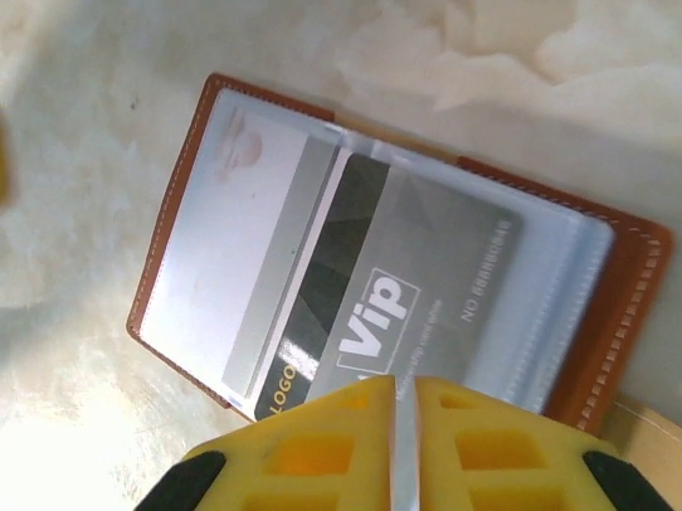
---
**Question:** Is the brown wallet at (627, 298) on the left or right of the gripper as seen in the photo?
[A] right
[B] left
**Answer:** [A]

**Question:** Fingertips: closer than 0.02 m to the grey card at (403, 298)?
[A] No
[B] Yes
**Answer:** [A]

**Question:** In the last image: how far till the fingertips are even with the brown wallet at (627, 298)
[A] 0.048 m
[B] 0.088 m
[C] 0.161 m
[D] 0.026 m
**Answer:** [D]

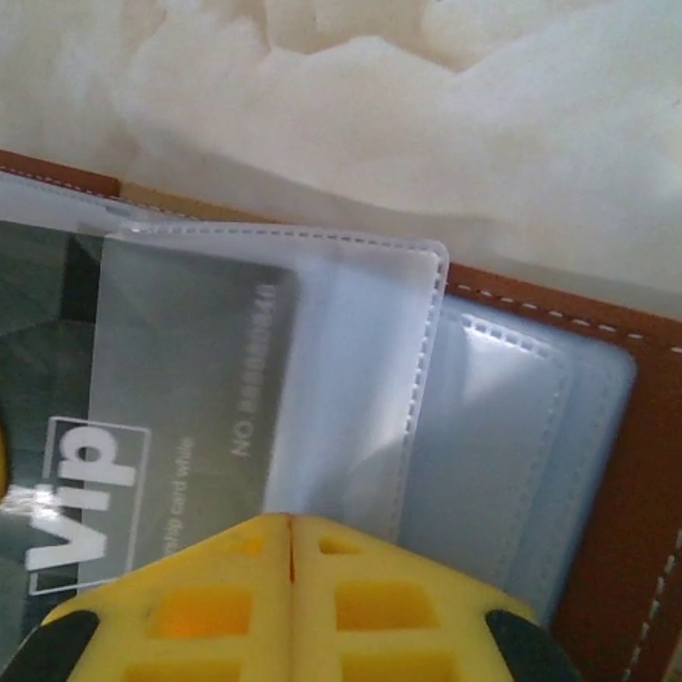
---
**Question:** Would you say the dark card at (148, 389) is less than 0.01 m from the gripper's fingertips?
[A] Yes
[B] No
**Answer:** [B]

